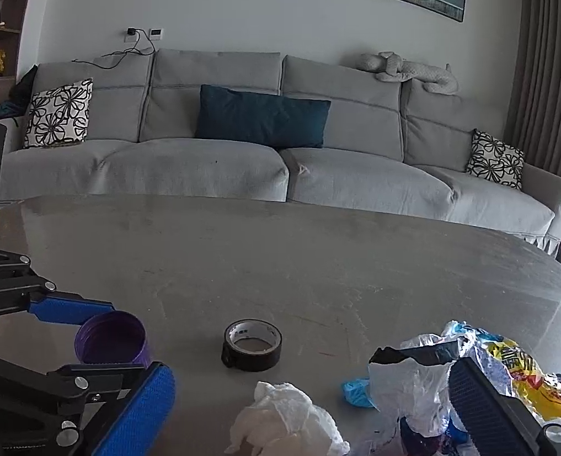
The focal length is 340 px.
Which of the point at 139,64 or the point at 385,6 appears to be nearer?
the point at 139,64

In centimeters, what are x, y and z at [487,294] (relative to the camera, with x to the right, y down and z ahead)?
(30.0, 9.0, 41.8)

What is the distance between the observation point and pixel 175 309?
32.6cm

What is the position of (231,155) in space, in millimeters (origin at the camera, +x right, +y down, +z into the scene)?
(-191, -282, 1284)

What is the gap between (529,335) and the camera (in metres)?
0.327

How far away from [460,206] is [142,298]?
4.640ft

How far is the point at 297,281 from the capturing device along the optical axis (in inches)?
15.93

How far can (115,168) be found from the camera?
1156 millimetres

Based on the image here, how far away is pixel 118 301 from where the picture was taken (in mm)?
325

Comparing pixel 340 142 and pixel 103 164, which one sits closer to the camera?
pixel 103 164

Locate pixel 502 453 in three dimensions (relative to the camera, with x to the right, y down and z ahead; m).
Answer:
(0.057, 0.057, 0.058)

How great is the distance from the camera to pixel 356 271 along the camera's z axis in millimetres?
444

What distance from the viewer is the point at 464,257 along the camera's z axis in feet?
1.760

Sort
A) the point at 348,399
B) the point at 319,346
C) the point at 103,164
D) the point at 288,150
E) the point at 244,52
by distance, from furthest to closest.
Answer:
the point at 244,52 > the point at 288,150 > the point at 103,164 > the point at 319,346 > the point at 348,399

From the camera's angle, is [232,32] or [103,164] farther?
[232,32]

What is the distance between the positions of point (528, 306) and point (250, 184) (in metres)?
1.009

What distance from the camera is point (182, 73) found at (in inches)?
65.62

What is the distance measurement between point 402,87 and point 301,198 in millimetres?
1149

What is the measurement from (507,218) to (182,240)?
1571mm

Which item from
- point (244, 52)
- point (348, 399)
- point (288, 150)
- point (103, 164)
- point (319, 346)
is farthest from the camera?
point (244, 52)

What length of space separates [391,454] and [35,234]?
22.66 inches

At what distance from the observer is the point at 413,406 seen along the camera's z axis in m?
0.135

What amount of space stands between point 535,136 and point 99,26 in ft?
9.979
